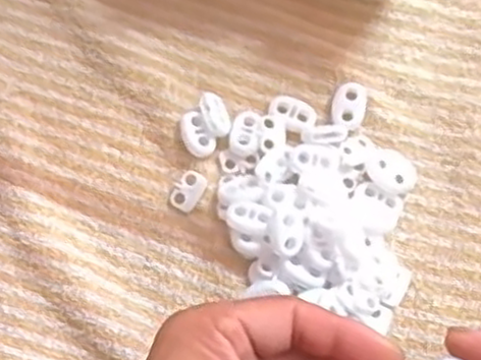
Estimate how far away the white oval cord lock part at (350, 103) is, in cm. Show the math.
Edges: (349, 82), (349, 130)
Actual size ≈ 2.3 cm
Size in the image = 130 - 82 = 48 px
Focal length ≈ 760 px
Depth = focal length · actual size / size in the image = 760 · 2.3 / 48 = 36.4 cm
